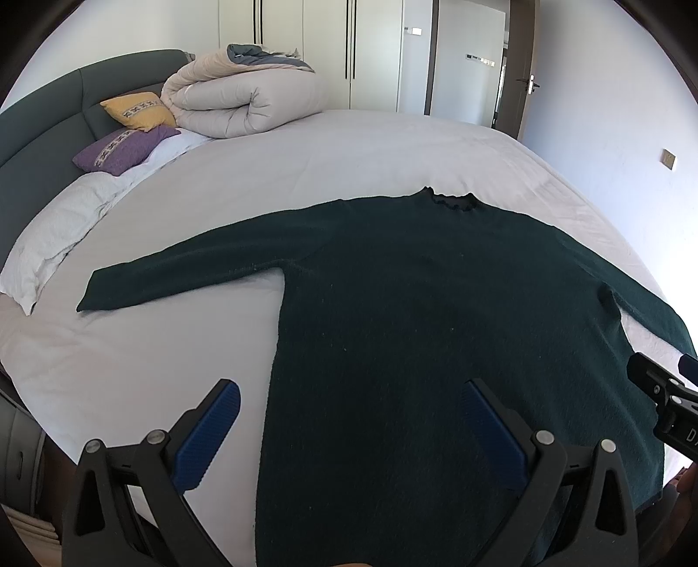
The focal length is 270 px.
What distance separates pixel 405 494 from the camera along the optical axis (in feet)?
0.407

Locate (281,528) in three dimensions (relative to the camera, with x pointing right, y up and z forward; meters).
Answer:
(-0.038, -0.129, 0.109)

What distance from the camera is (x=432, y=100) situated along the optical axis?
5.939 ft

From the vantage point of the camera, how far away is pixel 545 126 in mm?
1070

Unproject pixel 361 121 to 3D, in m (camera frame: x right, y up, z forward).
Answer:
(0.050, 0.634, 0.792)

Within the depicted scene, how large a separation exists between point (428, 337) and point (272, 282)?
6.08 inches

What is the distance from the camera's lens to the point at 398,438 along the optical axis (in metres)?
0.149

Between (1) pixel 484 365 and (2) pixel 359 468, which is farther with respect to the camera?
(1) pixel 484 365

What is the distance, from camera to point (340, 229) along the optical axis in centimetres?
30.0

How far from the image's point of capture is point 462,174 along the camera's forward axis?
455 millimetres

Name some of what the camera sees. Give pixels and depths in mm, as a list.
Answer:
- bed [349, 144]: 567 mm

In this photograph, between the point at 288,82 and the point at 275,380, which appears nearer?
the point at 275,380

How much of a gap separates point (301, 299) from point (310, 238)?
0.091 meters

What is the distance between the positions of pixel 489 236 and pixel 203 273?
341mm

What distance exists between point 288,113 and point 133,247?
0.720 m

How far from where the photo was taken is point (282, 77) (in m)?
0.648

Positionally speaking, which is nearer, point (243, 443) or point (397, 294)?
point (243, 443)

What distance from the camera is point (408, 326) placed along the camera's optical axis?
20.9 cm
